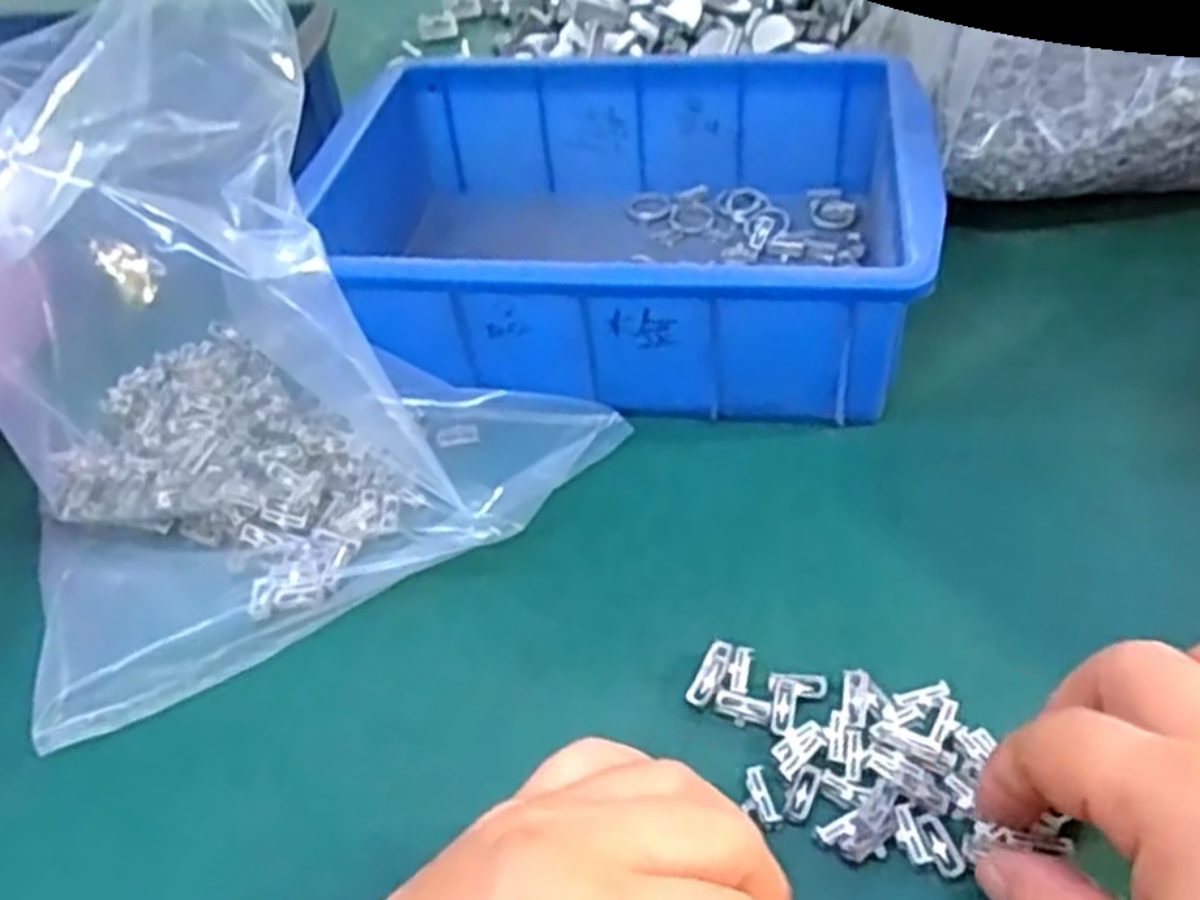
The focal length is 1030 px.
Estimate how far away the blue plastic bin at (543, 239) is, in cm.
43.3
